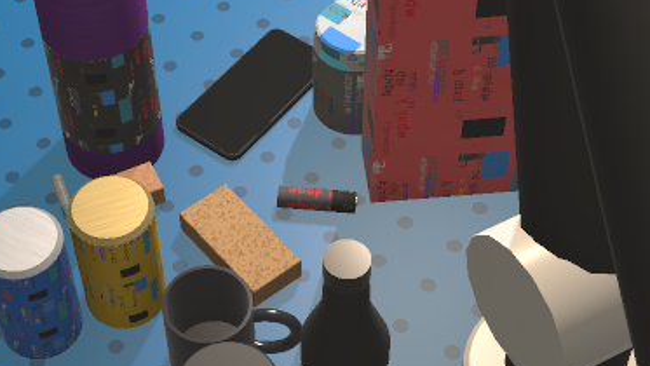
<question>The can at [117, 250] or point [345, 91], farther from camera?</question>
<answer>Point [345, 91]</answer>
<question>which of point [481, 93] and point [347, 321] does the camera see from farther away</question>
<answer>Point [481, 93]</answer>
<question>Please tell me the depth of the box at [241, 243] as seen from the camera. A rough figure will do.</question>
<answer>About 114 centimeters</answer>
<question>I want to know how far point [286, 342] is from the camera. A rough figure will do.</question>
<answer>About 108 centimeters</answer>
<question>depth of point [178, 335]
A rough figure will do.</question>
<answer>About 103 centimeters</answer>
